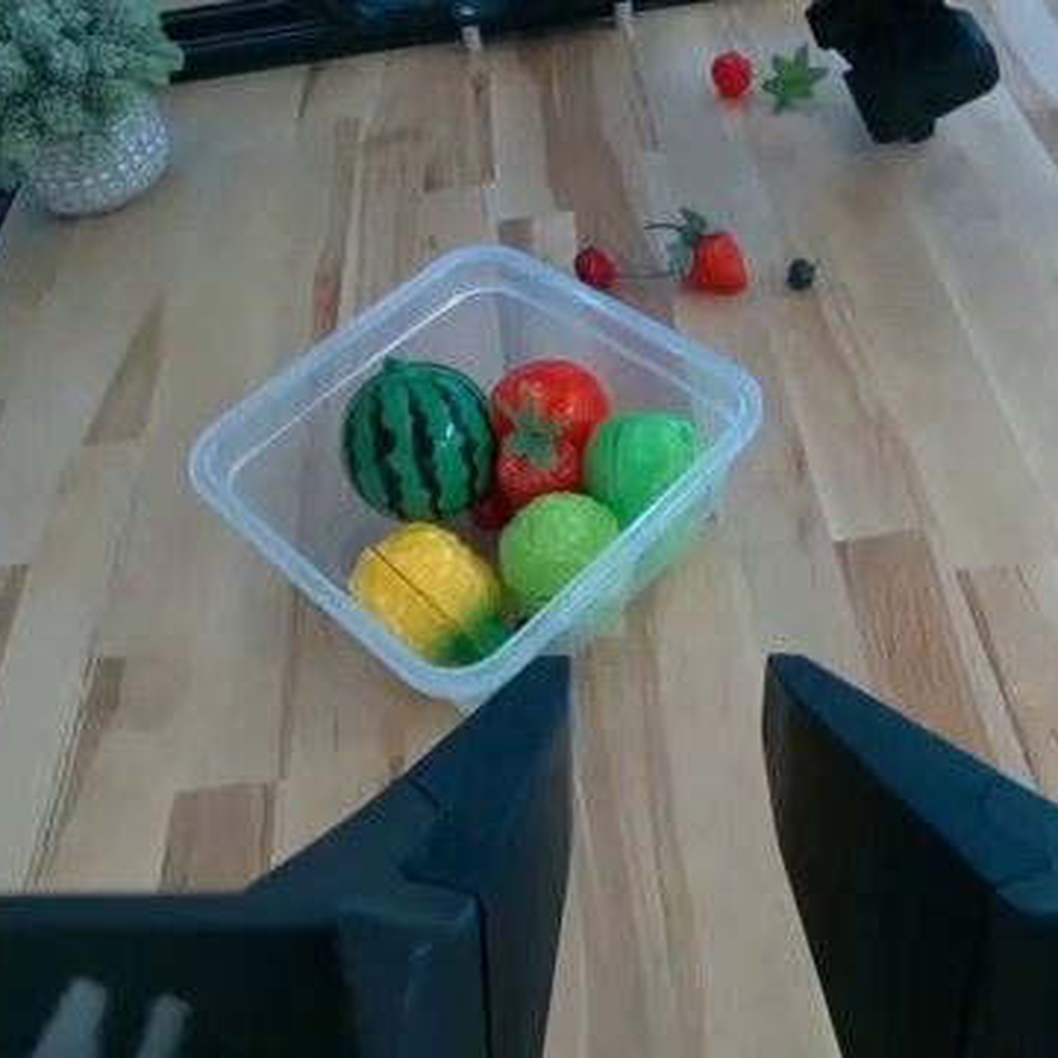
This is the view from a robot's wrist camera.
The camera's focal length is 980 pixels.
Which way across the photo must the strawberry @ (x=718, y=268) be dragged so that it reaches the striped melon? Answer right or left.
=> left
Ignoring left and right, is the striped melon up or down from the strawberry @ (x=718, y=268) in the picture?
=> down
Is the striped melon less than 4 centimetres in width?
=> no
